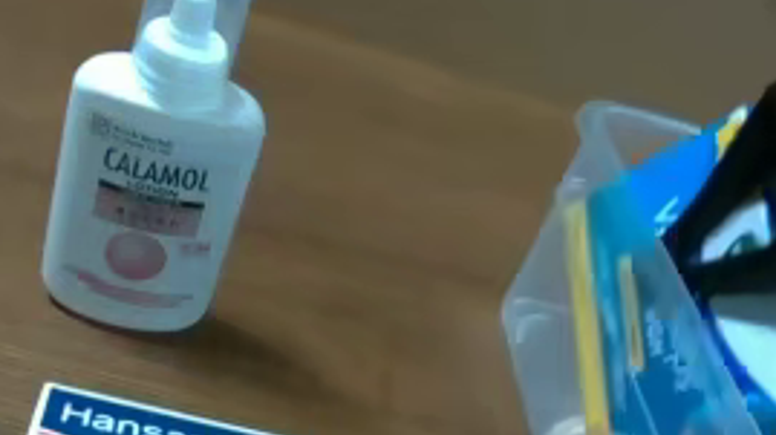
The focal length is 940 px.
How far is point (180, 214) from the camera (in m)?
0.31
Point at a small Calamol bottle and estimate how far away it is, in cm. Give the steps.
Position in the image: (162, 125)
Edges: (68, 109), (257, 147)
Size in pixels = sqrt((257 - 68)**2 + (147 - 109)**2) = 193 px
Physical size ~ 6.1 cm
Distance = focal length * physical size / size in pixels = 940 * 6.1 / 193 = 29.7 cm
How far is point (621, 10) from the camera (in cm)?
57.8
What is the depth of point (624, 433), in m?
0.30
